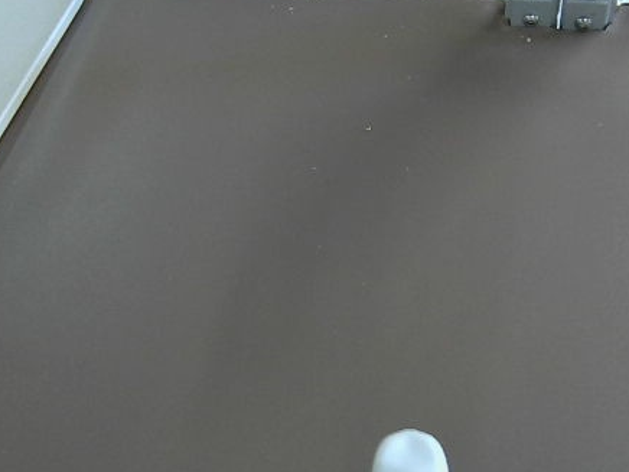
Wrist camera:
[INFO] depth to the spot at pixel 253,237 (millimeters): 399
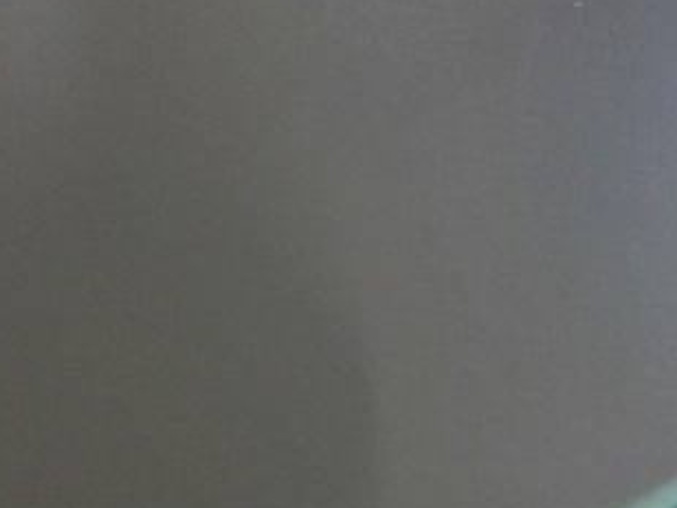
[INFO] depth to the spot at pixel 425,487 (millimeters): 295
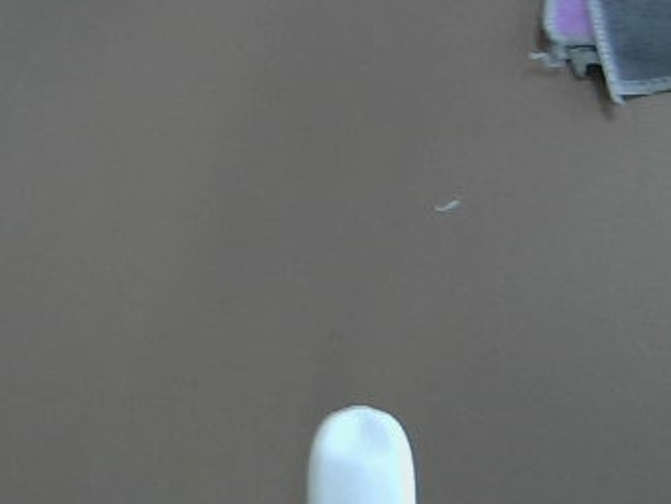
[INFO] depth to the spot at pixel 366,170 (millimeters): 399
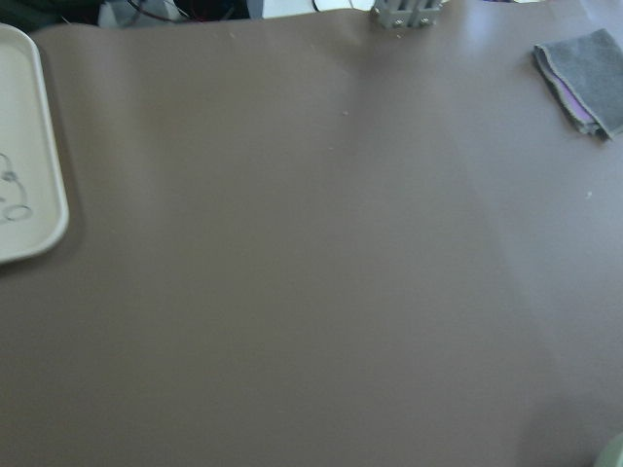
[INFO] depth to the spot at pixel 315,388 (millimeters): 366
